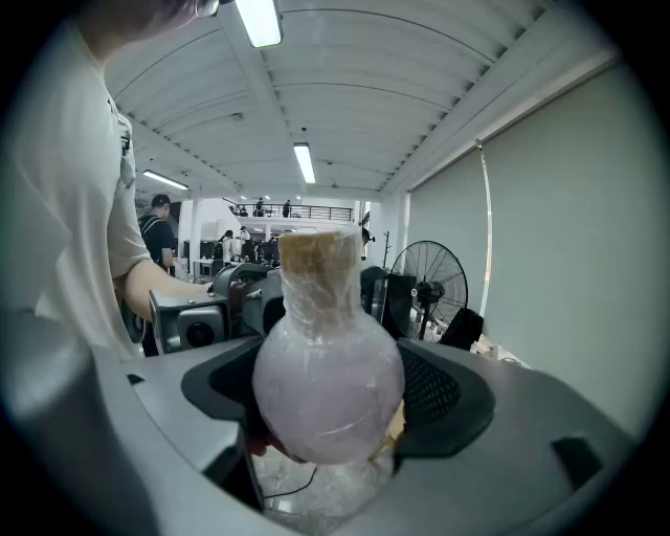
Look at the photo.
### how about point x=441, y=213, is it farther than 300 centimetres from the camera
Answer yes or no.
No.

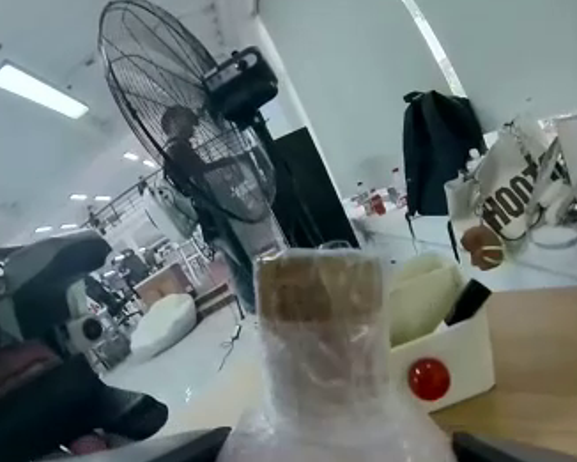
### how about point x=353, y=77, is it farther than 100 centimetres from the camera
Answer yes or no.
Yes.

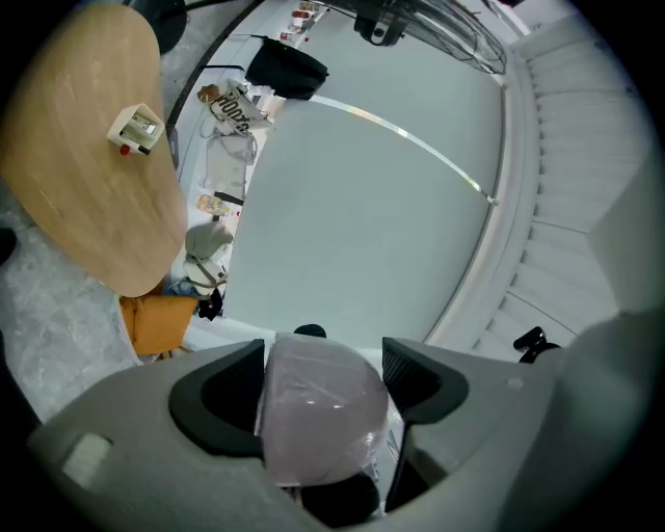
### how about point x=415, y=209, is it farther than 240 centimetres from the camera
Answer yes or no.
No.

